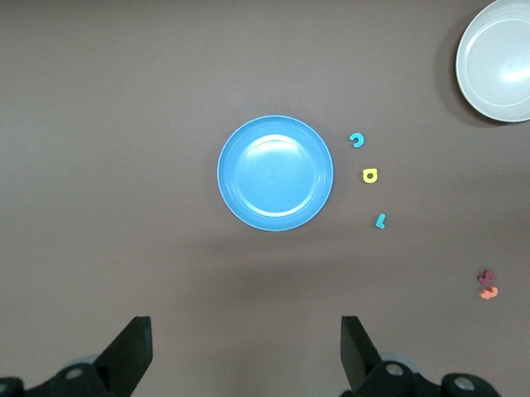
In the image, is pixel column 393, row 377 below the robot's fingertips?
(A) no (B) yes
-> B
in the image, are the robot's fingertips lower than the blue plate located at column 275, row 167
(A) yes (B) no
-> A
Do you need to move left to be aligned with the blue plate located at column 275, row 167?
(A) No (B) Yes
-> A
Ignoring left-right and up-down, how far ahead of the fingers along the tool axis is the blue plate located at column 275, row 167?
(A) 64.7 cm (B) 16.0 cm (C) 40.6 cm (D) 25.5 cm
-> C
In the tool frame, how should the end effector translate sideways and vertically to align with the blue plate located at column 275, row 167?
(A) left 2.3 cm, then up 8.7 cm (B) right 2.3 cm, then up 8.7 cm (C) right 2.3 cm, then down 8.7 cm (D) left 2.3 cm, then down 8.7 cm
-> B
